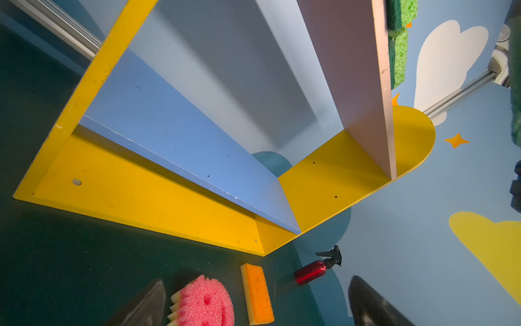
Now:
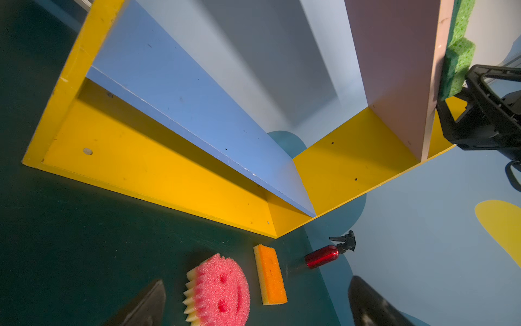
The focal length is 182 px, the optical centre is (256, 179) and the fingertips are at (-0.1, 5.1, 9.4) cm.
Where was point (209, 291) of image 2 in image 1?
[193, 313]
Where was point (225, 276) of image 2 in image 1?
[209, 297]
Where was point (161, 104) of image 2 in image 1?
[146, 142]
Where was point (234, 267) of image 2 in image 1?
[218, 288]
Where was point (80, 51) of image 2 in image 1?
[74, 105]
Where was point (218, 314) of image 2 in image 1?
out of view
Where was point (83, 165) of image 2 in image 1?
[72, 195]
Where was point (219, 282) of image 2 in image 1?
[203, 304]
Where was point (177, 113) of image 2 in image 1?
[162, 148]
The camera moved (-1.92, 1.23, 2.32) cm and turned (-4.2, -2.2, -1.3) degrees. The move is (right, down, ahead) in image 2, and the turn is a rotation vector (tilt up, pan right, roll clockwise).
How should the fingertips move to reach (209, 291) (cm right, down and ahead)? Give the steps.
In image 1: (193, 313)
Lens distortion: small
With the camera's turn undone = (193, 313) rotated by (4.2, 2.2, 1.3) degrees = (201, 291)
Shift in x = 201 − 209 = -8 px, too small to triangulate
Depth by eye ≈ 24.6 cm
Right of the camera ≈ -6.3 cm
Down from the camera ≈ 13.9 cm
From the fingertips = (right, down, depth) − fingertips = (-6.3, 13.9, 24.6) − (-0.1, 5.1, 9.4) = (-6.2, 8.8, 15.2) cm
Between the fingers? no
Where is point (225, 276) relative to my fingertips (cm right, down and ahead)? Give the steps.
In image 1: (209, 297)
Lens distortion: small
With the camera's turn undone = (209, 297) rotated by (4.2, 2.2, 1.3) degrees = (216, 277)
Shift in x = 216 − 225 = -9 px, too small to triangulate
Depth by eye ≈ 27.9 cm
Right of the camera ≈ -4.8 cm
Down from the camera ≈ 13.6 cm
From the fingertips = (right, down, depth) − fingertips = (-4.8, 13.6, 27.9) − (-0.1, 5.1, 9.4) = (-4.7, 8.5, 18.5) cm
Between the fingers? no
